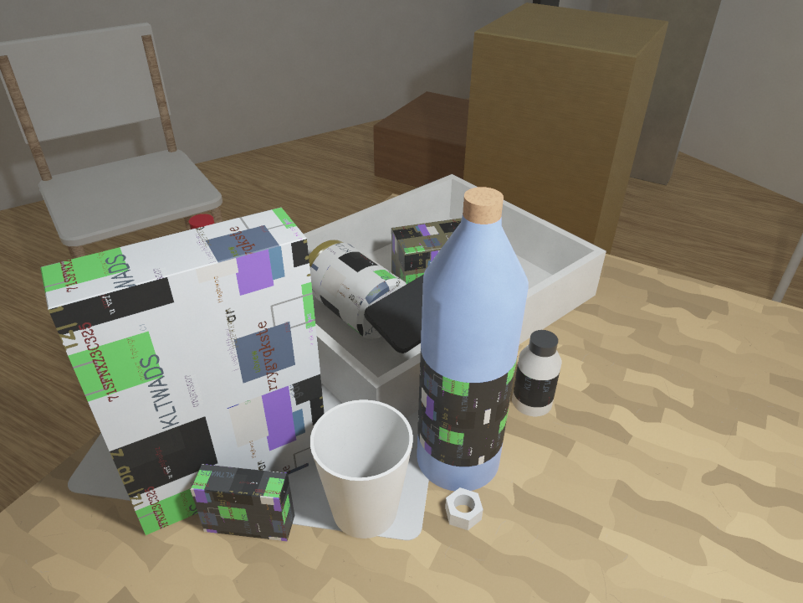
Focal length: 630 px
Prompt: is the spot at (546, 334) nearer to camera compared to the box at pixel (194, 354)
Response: no

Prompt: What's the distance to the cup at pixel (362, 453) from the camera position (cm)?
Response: 61.7 cm

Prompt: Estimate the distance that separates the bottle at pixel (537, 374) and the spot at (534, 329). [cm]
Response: 15.3 cm

